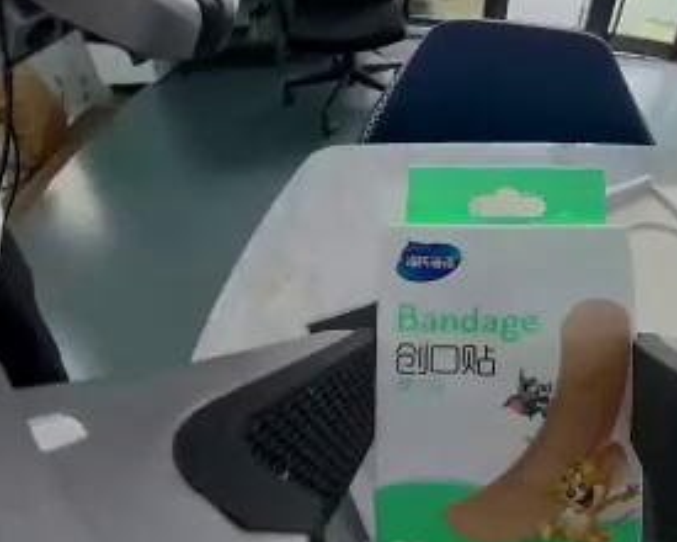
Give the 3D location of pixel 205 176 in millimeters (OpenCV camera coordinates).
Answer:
(-600, -384, 1714)

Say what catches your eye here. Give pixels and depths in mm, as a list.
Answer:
- small package (510, 373): 84 mm

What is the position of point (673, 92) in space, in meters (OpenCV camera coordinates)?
(1.946, -1.006, 1.402)

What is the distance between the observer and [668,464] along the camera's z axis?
0.186 ft

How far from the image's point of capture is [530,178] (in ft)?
0.31

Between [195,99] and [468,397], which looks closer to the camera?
[468,397]

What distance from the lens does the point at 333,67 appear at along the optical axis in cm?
191.7

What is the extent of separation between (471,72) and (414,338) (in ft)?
1.49

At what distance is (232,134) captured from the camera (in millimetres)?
1859

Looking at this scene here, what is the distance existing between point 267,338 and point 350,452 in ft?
0.69

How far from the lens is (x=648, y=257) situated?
0.17 metres

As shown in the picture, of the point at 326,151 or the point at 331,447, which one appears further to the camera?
the point at 326,151

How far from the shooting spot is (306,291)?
314 millimetres

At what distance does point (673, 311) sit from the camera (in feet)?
0.50

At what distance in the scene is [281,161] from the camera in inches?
66.31

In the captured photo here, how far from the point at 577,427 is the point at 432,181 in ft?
0.25

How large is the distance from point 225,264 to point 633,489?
56.77 inches

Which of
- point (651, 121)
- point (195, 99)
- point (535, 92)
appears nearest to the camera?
point (535, 92)
